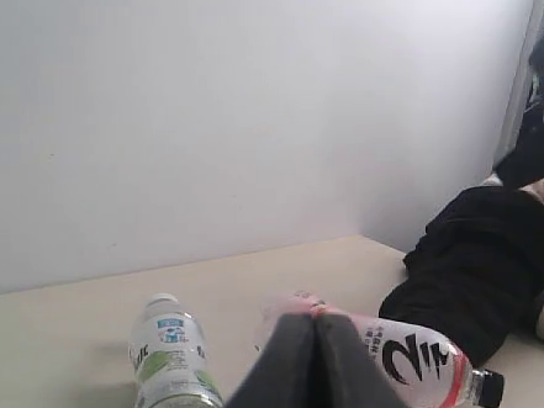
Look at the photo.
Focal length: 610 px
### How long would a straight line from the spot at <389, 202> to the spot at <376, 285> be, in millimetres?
313 mm.

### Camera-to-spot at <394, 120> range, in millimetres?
1129 mm.

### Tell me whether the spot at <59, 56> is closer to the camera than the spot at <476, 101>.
Yes.

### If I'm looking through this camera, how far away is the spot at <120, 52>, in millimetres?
749 mm.

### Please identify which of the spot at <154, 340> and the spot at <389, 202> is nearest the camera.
The spot at <154, 340>.

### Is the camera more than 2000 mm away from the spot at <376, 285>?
No.

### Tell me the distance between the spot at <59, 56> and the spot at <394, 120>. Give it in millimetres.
631 mm.

